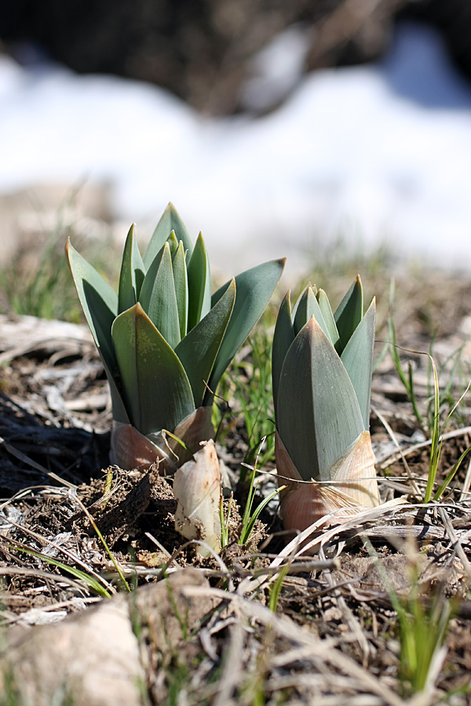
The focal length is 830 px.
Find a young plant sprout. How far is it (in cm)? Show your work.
Pixel: (168, 338)
Opposite edges: (149, 463), (173, 206)
Span in the image = √((173 − 149)² + (463 − 206)²) = 258 px
True span ≈ 12.1 cm
Distance from the camera = focal length × true span / span in the image = 830 × 12.1 / 258 = 38.9 cm
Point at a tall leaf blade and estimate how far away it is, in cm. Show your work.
Pixel: (98, 318)
Opposite edges: (68, 240), (126, 422)
Span in the image = √((126 − 68)² + (422 − 240)²) = 191 px
True span ≈ 9.3 cm
Distance from the camera = focal length × true span / span in the image = 830 × 9.3 / 191 = 40.4 cm
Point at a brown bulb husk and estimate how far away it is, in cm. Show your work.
Pixel: (199, 498)
Opposite edges: (199, 553), (202, 442)
Span in the image = √((202 − 199)² + (553 − 442)²) = 111 px
True span ≈ 4.7 cm
Distance from the camera = focal length × true span / span in the image = 830 × 4.7 / 111 = 35.1 cm
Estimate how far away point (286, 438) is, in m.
0.37
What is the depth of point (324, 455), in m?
0.37
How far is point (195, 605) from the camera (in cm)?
32.7
